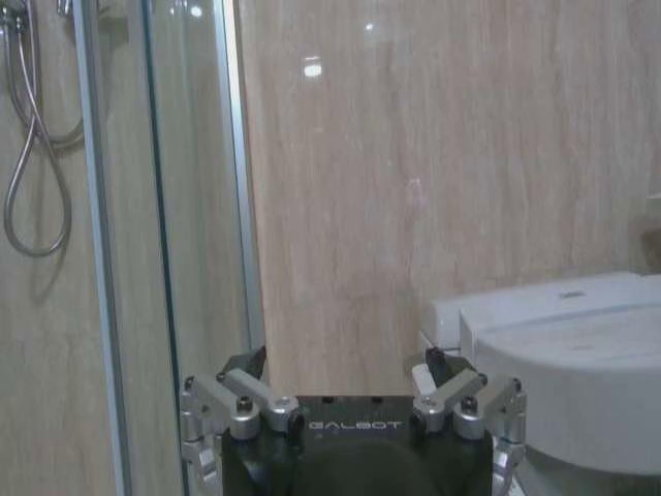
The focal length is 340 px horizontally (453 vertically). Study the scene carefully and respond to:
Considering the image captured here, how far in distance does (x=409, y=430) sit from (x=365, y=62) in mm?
770

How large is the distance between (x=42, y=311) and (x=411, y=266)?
2.915ft

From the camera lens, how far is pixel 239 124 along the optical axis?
78.2cm

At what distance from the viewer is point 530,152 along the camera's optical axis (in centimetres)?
79.4

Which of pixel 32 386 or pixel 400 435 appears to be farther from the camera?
pixel 32 386

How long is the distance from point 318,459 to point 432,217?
0.726m

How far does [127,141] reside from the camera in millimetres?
793

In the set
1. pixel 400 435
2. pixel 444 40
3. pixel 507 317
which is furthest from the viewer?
pixel 444 40

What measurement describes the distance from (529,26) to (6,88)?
48.65 inches

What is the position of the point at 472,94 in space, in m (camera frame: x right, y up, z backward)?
(0.327, 0.283, -0.788)

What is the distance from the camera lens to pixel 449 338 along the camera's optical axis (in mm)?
597

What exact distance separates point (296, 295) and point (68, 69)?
670mm

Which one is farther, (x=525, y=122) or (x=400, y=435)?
(x=525, y=122)

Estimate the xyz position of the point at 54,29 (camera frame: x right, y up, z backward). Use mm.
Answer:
(-657, 396, -783)

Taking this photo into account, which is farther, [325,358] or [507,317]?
[325,358]

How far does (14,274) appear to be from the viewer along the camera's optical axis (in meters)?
0.801

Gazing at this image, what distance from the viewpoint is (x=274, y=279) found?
2.689 ft

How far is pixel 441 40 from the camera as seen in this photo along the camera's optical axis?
2.572 feet

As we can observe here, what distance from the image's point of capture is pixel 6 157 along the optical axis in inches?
31.25

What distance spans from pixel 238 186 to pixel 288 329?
281 mm

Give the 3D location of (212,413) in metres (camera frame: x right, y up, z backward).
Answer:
(-0.056, -0.055, -0.153)

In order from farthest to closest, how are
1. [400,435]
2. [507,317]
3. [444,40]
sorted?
[444,40], [507,317], [400,435]

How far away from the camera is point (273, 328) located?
81.1cm
